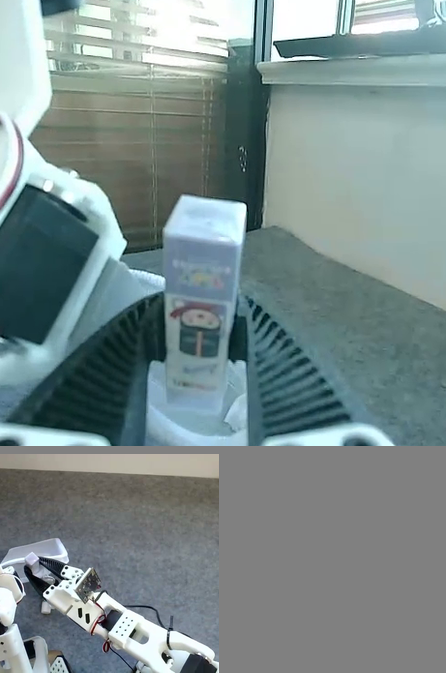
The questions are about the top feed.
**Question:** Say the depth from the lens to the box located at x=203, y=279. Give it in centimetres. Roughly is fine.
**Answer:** 10 centimetres or so.

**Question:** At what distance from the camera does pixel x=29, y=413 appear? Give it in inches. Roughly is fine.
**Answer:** It's 3 inches away.

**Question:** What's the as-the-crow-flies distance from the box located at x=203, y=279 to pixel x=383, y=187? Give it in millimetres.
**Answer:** That's roughly 452 millimetres.

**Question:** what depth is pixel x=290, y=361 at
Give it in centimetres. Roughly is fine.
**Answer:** Roughly 10 centimetres from the viewpoint.

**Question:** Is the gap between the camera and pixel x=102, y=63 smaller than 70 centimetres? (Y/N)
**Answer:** Y.

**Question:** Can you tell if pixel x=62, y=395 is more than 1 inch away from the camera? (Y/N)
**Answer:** Y.

